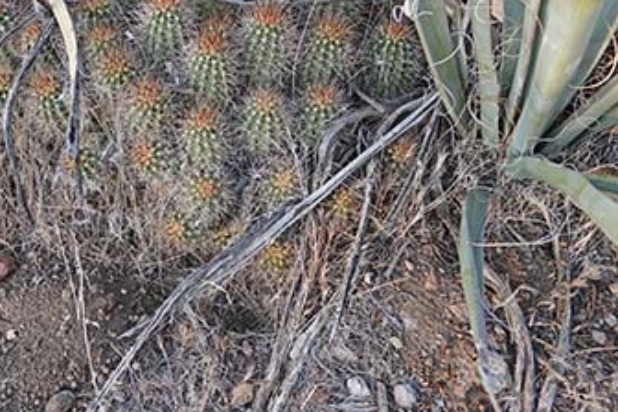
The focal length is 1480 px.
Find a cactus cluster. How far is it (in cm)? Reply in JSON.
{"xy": [197, 68], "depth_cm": 162.4}
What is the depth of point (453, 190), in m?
1.603
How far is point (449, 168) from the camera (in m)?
1.621
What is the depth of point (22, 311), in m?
1.671
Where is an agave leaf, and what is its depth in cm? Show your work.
Location: (477, 287)
Edge pixels: (469, 190), (492, 394)
Apparent size = √((492 - 469)² + (394 - 190)²) = 205 px
Physical size ≈ 20.6 cm
Distance = focal length · physical size / apparent size = 1480 · 20.6 / 205 = 148.7 cm
